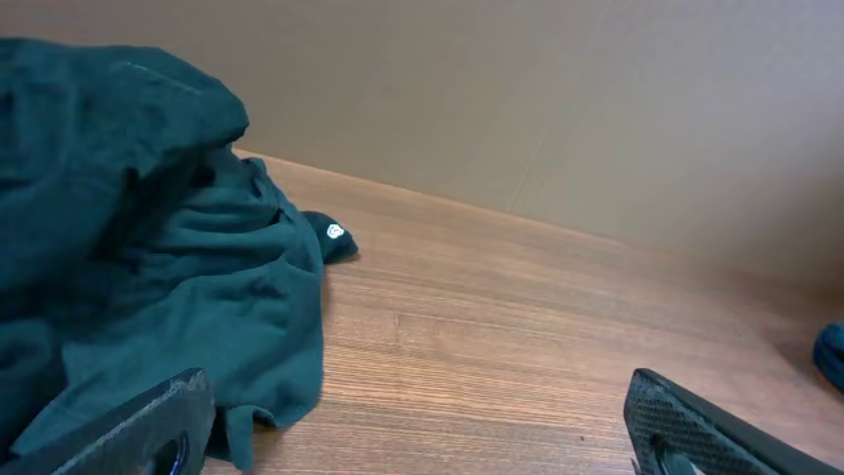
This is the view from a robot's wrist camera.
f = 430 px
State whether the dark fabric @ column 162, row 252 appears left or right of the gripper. Left
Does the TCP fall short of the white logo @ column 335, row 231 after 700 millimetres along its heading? No
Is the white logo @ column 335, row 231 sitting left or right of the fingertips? Left
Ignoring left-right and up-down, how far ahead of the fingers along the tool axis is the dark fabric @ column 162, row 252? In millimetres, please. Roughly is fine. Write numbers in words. One hundred seventy-three millimetres
